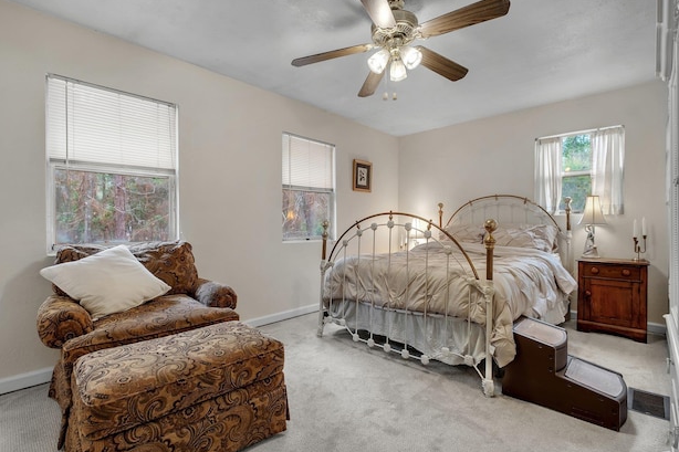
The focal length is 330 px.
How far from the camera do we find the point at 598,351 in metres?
2.80

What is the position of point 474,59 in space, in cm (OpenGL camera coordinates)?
(115, 142, -286)

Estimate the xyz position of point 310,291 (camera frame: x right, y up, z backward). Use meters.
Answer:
(-0.36, -0.79, -4.03)

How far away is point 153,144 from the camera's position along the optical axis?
9.21ft

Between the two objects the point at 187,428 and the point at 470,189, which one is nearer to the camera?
the point at 187,428

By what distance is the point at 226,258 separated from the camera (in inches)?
126

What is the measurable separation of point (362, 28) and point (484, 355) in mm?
2396

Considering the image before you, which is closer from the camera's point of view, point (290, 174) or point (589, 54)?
point (589, 54)

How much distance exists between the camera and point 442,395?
6.84ft

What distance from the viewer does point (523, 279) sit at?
8.15 feet

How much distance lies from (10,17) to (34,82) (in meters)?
0.40

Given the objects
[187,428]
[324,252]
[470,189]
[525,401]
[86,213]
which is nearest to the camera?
[187,428]

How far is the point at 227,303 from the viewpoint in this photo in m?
2.27

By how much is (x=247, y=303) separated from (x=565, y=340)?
267 cm

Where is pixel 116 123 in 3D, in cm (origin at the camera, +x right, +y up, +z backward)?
(-177, 81, -262)

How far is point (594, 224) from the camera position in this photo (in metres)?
3.49

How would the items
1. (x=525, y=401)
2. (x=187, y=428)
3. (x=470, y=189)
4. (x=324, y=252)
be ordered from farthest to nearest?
(x=470, y=189) → (x=324, y=252) → (x=525, y=401) → (x=187, y=428)

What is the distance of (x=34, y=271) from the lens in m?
2.22

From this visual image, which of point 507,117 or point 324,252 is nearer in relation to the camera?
point 324,252

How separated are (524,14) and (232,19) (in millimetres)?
1976

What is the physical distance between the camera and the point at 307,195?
4124 mm

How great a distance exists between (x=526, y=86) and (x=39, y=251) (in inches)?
174

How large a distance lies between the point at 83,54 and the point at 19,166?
0.93 m
